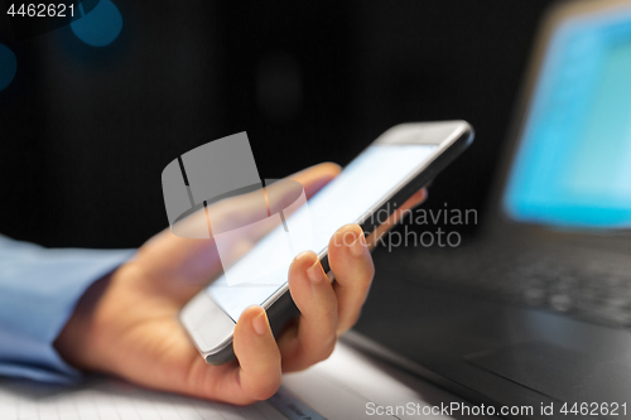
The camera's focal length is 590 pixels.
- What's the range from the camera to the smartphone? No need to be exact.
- 0.21 metres
